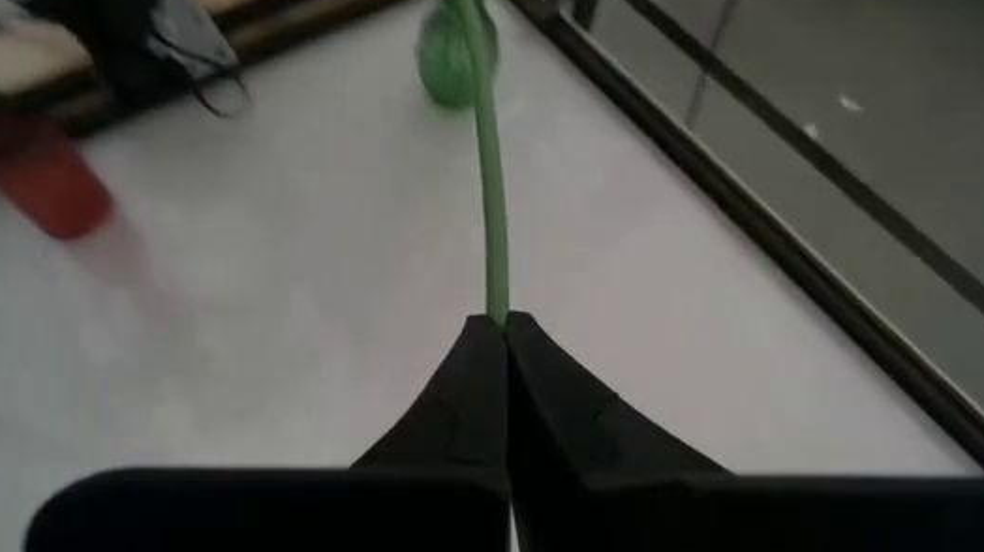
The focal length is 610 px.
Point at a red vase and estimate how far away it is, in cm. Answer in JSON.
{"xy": [29, 158], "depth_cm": 41.6}
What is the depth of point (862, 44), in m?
1.834
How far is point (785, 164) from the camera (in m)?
1.610
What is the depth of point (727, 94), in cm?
172.0
